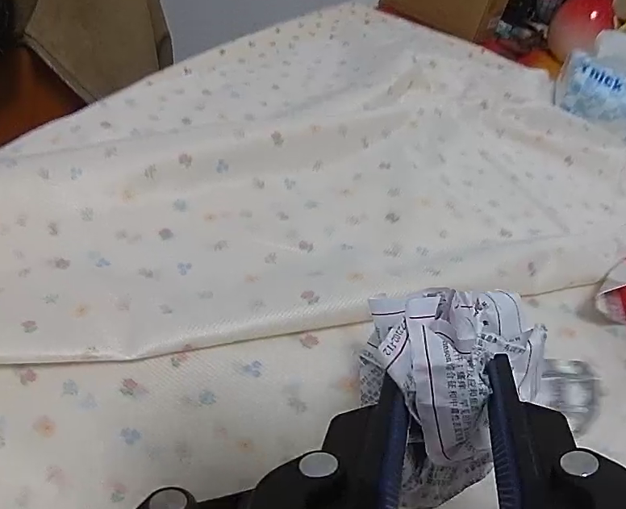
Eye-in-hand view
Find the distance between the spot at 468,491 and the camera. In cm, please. 17.1 cm
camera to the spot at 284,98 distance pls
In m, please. 0.372 m
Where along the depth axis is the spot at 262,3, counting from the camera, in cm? 118.1 cm
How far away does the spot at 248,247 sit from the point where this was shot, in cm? 24.9 cm
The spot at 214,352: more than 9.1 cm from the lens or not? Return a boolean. true
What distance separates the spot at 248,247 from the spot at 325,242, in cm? 4.1 cm
